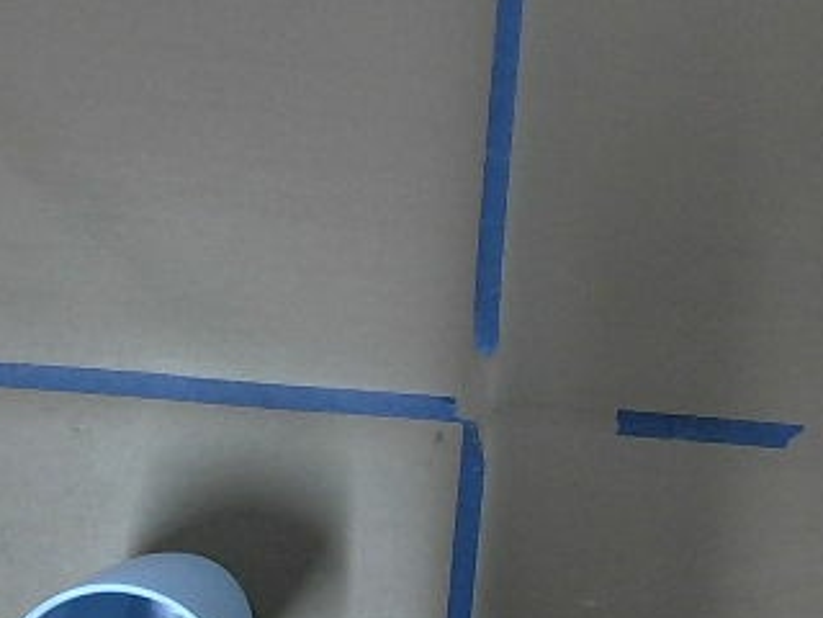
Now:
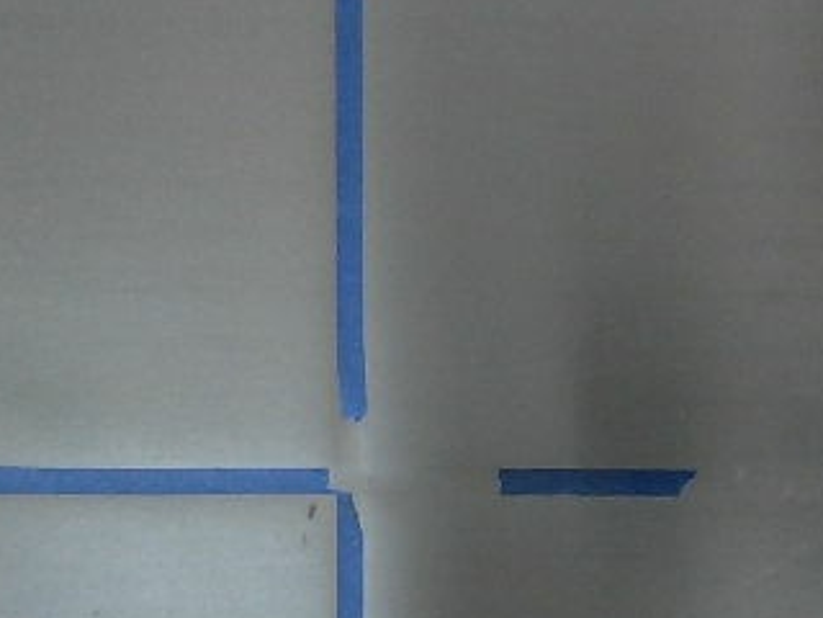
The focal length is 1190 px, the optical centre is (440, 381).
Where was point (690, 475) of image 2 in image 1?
[798, 429]
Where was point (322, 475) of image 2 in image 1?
[451, 403]
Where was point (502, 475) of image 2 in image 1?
[621, 416]
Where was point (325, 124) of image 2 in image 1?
[481, 70]
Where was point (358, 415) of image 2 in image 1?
[490, 349]
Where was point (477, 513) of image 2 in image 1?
[594, 450]
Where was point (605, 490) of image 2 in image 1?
[717, 438]
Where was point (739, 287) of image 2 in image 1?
out of view
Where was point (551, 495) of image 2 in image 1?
[665, 439]
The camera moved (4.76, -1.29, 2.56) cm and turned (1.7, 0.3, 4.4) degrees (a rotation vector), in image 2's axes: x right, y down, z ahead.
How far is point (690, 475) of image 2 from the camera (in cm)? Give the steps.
In image 1: (798, 429)
Lens distortion: small
Corrected for the turn = (798, 429) rotated by (-1.7, -0.3, -4.4) degrees = (796, 437)
Disparity in x = 796 − 690 = 106 px
Pixels from centre = 796 − 440 = 356 px
Depth = (focal length × move right − pixels from centre × move ahead) ÷ disparity = (1190 × 4.76 − 356 × 2.56) ÷ 106 = (5664.4 − 911.36) ÷ 106 = 4753.04 ÷ 106 = 44.8 cm
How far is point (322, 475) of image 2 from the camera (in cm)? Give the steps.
In image 1: (451, 403)
Lens distortion: small
Corrected for the turn = (451, 403) rotated by (-1.7, -0.3, -4.4) degrees = (448, 438)
Disparity in x = 448 − 322 = 126 px
Pixels from centre = 448 − 440 = 8 px
Depth = (focal length × move right − pixels from centre × move ahead) ÷ disparity = (1190 × 4.76 − 8 × 2.56) ÷ 126 = (5664.4 − 20.48) ÷ 126 = 5643.92 ÷ 126 = 44.8 cm
